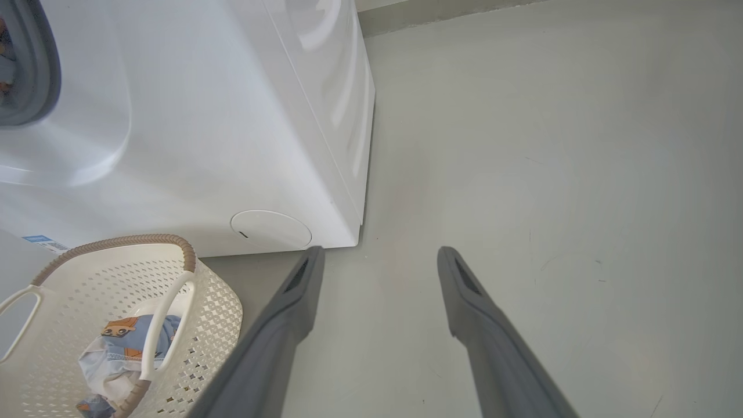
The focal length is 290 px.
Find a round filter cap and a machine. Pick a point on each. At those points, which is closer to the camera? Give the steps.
Round filter cap: pixel (270, 228), depth ≈ 37.5 cm
Machine: pixel (203, 115), depth ≈ 23.0 cm
Compare the depths: 23.0 < 37.5
Answer: machine
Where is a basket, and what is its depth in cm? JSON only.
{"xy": [221, 302], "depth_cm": 35.0}
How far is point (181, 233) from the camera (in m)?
0.40
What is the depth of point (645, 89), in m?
0.46
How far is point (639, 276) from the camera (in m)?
0.31
